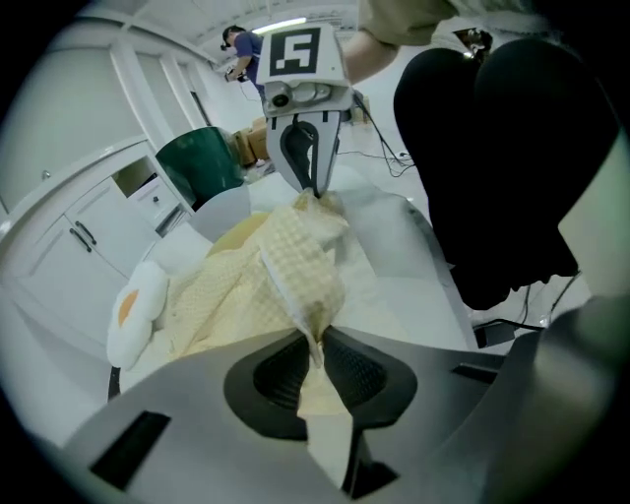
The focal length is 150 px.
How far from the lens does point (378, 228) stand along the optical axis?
23.7 centimetres

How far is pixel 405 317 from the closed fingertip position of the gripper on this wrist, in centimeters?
10.5

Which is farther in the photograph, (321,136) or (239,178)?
(239,178)

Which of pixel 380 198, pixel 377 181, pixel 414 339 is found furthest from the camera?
pixel 377 181

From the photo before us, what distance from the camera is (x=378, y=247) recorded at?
217mm

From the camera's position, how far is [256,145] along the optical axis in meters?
1.882

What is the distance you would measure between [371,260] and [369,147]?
171.0 cm

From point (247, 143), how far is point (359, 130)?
1860 mm

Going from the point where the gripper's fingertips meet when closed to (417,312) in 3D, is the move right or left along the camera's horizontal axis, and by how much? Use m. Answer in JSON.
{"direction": "right", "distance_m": 0.114}

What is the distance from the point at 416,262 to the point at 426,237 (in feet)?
0.190

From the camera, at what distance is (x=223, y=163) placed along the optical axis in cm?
115.8

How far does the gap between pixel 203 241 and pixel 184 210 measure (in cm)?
66.5

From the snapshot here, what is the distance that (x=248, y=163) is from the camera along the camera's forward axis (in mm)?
1986

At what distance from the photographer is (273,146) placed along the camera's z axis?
15.8cm

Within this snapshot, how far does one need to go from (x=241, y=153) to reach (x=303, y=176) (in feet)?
7.971

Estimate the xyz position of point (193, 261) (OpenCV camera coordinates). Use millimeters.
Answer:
(-365, 18, 382)

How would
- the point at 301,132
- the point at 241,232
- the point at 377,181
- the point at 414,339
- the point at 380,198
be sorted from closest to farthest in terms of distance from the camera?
the point at 414,339
the point at 301,132
the point at 380,198
the point at 241,232
the point at 377,181

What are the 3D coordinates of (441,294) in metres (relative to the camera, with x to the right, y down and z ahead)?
(0.165, 0.051, 0.154)

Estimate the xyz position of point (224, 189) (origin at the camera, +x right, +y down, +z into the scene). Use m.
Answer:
(-0.900, -0.672, 1.317)

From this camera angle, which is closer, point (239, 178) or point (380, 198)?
point (380, 198)

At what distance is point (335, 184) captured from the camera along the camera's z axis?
35.0cm

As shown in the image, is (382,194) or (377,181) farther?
(377,181)

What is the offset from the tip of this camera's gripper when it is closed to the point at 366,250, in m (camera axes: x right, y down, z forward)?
(0.073, -0.061, 0.109)

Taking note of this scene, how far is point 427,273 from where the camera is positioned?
177mm

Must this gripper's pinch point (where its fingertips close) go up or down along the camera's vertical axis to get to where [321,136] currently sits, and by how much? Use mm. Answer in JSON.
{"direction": "up", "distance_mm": 187}

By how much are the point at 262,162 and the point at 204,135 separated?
41.45 inches

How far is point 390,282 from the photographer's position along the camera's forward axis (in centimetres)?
18.2
